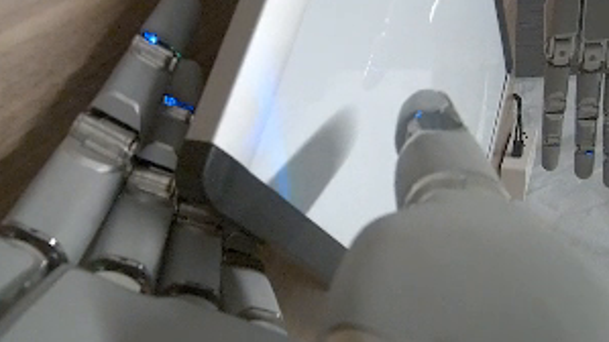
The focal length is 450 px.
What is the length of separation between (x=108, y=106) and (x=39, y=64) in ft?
0.16

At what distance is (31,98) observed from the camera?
129mm

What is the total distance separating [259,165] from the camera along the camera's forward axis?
0.11 m

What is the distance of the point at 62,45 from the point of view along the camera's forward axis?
0.447 feet

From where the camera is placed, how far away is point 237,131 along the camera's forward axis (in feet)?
0.34

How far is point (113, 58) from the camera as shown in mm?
153

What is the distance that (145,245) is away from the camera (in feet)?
0.32

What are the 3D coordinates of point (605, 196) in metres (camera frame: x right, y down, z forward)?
(0.554, 0.046, 0.897)

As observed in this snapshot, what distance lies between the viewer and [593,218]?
861 mm

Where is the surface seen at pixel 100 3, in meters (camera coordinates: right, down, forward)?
(-0.069, -0.052, 0.147)

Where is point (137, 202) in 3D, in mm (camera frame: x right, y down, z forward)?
(-39, 7, 101)

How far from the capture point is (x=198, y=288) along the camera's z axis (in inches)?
3.93

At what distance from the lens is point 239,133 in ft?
0.34

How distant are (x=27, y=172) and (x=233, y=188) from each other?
7.2 cm
